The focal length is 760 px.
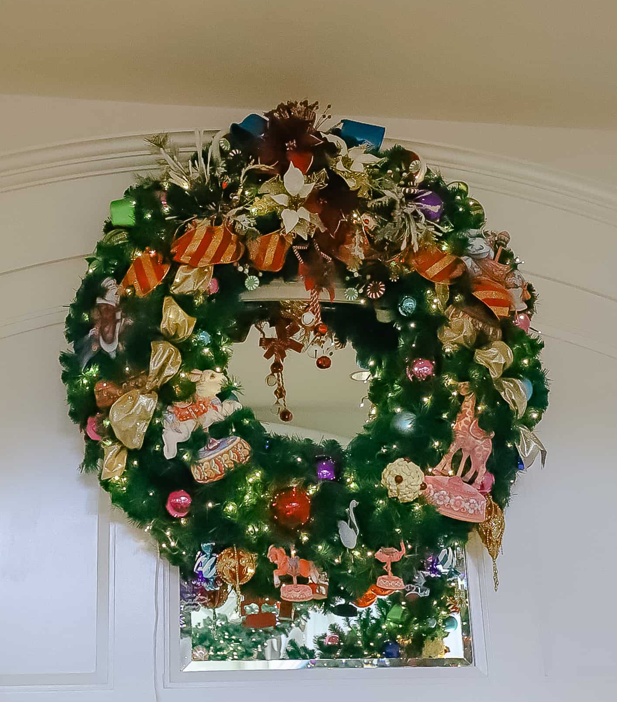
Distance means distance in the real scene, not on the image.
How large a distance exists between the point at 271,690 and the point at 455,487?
61 cm

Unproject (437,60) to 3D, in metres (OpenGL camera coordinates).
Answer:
(0.32, 0.71, -1.88)

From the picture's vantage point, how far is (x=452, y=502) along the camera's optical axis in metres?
1.63

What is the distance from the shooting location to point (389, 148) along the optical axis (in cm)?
198

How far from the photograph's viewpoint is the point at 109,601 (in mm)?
1699

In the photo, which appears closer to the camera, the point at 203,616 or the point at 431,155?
the point at 203,616

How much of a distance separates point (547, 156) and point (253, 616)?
1452 mm

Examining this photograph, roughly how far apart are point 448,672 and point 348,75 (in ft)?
4.79

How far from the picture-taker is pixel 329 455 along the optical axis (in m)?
1.68

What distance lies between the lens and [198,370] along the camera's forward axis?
167 cm

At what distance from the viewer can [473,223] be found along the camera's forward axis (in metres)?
1.87

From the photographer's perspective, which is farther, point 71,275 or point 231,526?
point 71,275

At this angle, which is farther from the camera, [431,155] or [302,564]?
[431,155]

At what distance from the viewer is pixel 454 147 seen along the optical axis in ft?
6.80

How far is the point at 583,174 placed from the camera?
7.02ft

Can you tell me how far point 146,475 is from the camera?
161 cm

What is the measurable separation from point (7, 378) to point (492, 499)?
1.17 m

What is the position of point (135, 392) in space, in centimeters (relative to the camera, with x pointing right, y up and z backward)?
(-37, -9, -161)

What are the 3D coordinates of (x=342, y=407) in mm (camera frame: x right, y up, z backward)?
(80, -134, -1812)

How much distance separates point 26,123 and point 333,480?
3.92 feet

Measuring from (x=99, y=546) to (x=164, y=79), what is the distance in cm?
115
